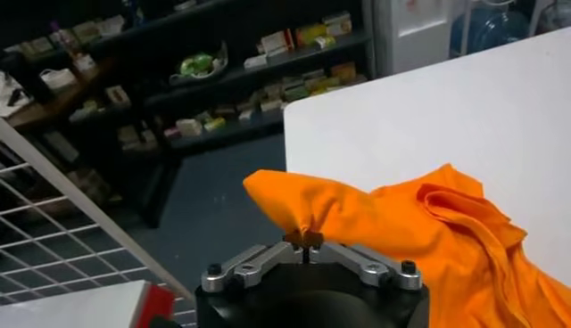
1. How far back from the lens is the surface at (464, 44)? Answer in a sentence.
The estimated depth of the surface at (464, 44) from the camera is 1.57 m.
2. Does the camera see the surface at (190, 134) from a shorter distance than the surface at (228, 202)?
No
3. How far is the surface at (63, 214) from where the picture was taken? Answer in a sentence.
The estimated depth of the surface at (63, 214) from the camera is 1.88 m.
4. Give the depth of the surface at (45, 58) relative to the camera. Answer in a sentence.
The surface at (45, 58) is at a depth of 1.62 m.
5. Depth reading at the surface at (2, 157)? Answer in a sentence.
The z-distance from the camera to the surface at (2, 157) is 1.76 m.
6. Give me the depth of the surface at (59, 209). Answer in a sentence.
The estimated depth of the surface at (59, 209) from the camera is 1.88 m.
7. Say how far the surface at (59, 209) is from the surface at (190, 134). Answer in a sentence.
The distance from the surface at (59, 209) to the surface at (190, 134) is 0.97 m.
